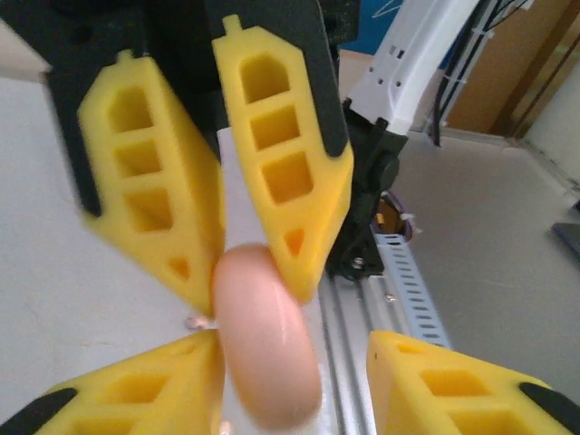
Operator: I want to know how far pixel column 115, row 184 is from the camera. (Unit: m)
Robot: 0.080 m
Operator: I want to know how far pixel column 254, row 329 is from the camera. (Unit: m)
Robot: 0.074 m
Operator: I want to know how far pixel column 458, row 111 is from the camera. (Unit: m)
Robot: 0.963 m
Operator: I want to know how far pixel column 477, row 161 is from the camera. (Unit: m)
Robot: 0.697 m
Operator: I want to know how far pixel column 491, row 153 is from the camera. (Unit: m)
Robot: 0.740 m
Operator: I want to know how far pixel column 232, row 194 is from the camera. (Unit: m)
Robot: 0.466 m
